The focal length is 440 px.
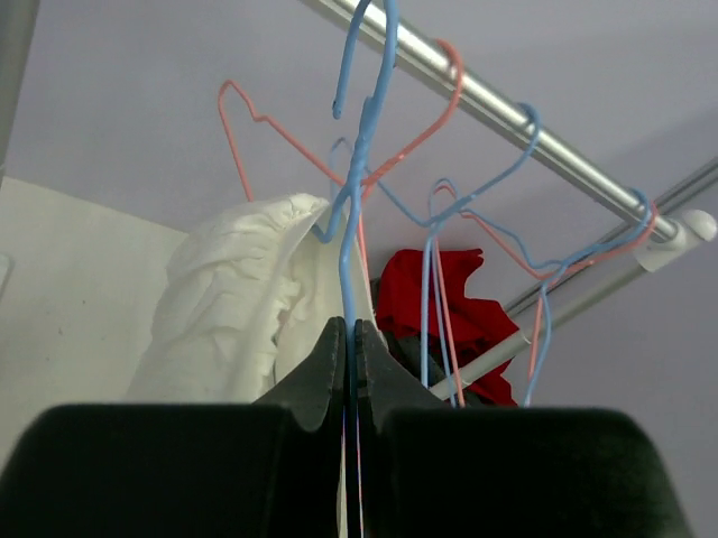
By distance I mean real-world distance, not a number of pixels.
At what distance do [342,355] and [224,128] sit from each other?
1.908 ft

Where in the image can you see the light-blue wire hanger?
[342, 269]

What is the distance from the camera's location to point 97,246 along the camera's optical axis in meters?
0.647

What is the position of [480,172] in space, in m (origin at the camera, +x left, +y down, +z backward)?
(-0.207, -0.175, -0.754)

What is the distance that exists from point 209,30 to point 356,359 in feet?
1.777

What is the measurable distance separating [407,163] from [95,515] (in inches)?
28.34

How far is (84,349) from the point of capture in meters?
0.552

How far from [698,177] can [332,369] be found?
3.260ft

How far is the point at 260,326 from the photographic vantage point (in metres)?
0.216

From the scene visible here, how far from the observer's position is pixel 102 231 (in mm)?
669

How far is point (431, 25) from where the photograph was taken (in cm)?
54.9

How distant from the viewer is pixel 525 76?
2.046ft

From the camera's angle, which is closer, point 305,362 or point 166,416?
point 166,416

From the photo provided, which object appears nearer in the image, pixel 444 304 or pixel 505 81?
pixel 505 81

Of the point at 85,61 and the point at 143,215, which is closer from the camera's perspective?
the point at 85,61

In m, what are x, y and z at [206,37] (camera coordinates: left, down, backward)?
(0.185, -0.284, -0.522)

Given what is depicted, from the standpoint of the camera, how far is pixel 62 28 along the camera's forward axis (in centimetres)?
49.4

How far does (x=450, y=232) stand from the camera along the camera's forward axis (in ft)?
2.829
